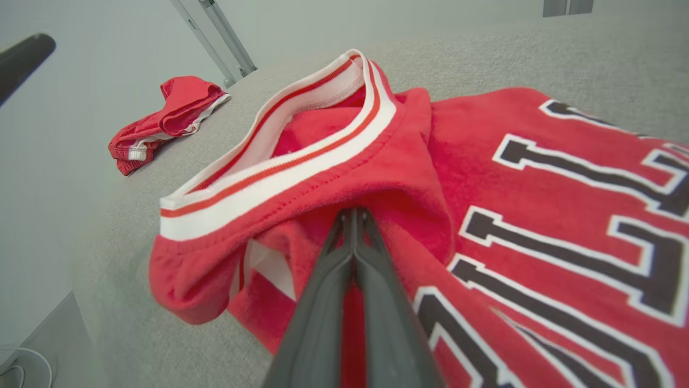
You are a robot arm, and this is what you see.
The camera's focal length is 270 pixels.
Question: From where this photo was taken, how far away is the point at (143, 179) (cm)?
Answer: 35.9

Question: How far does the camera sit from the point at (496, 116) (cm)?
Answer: 12.0

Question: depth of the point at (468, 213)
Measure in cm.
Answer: 11.1

